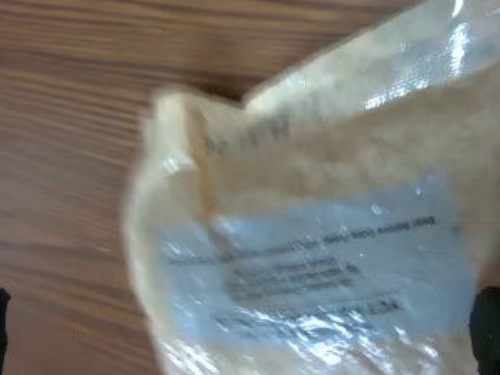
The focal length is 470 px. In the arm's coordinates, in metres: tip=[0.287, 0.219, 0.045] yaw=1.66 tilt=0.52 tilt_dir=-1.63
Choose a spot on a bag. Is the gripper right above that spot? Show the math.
Bag: pixel (414, 176)
Spot straight below the gripper: (323, 219)
Error right in the picture ≈ 0.022 m
Error up in the picture ≈ 0.016 m
Picture right, in the arm's axes = (cos(yaw), sin(yaw)) = (cos(1.66), sin(1.66)) = (-0.089, 0.996)
Picture up, in the arm's axes = (-sin(yaw), cos(yaw)) = (-0.996, -0.089)
Move = error right · picture right + error up · picture up = 0.022 · (-0.089, 0.996) + 0.016 · (-0.996, -0.089) = (-0.018, 0.020) m
New position = tip + move = (0.287, 0.219) + (-0.018, 0.020) = (0.269, 0.239) m
Distance to move = √((-0.018)² + 0.020²) = 0.027 m
Lined up (within 0.02 m)? 0.027 ≥ 0.02, so no
